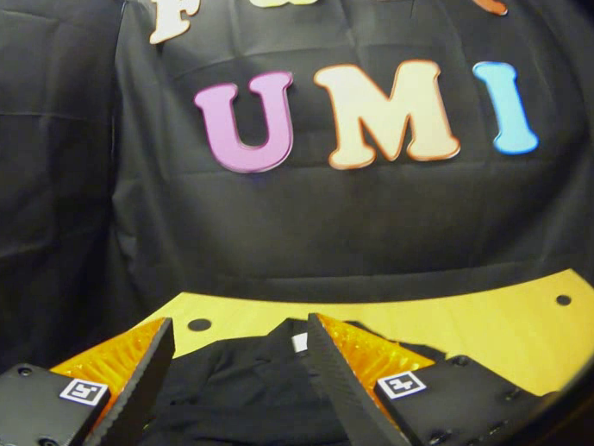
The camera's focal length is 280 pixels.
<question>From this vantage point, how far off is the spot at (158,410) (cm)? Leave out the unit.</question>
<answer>27.4</answer>
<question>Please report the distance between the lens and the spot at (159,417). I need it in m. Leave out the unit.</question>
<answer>0.259</answer>
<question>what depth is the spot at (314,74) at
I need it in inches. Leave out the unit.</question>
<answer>26.5</answer>
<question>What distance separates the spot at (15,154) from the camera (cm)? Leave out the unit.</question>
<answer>43.8</answer>
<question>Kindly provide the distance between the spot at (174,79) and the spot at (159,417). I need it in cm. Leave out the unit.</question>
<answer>96.4</answer>
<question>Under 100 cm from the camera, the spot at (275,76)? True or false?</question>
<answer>true</answer>
